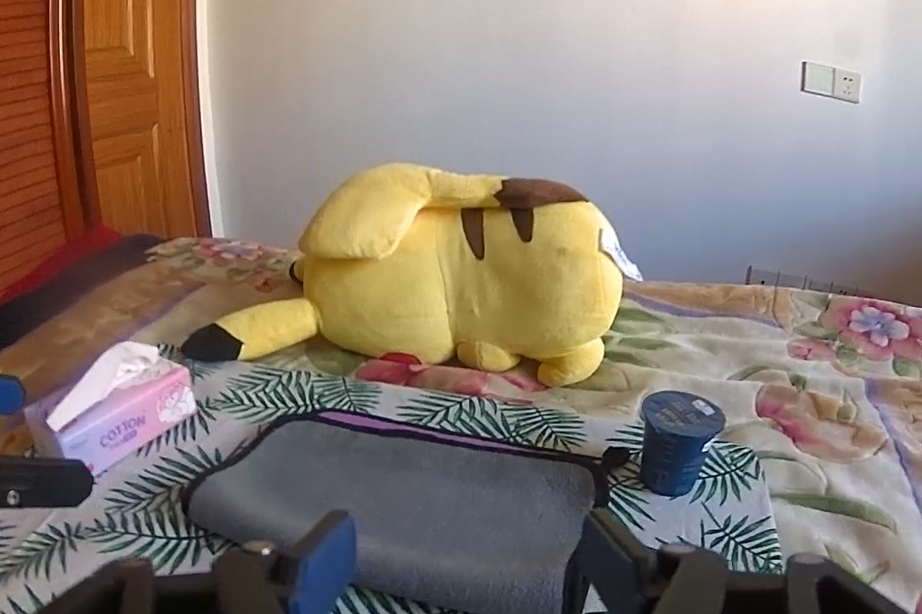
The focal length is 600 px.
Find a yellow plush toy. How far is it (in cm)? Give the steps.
Pixel: (426, 263)
Opposite edges: (407, 353), (420, 167)
Apparent span = √((420 - 407)² + (353 - 167)²) = 186 px
Actual span ≈ 21.8 cm
Distance from the camera = focal length · actual span / apparent span = 600 · 21.8 / 186 = 70.3 cm
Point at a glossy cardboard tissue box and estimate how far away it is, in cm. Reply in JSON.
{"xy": [155, 401], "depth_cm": 49.4}
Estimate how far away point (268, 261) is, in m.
0.987
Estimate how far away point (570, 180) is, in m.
1.561
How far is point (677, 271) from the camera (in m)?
1.588
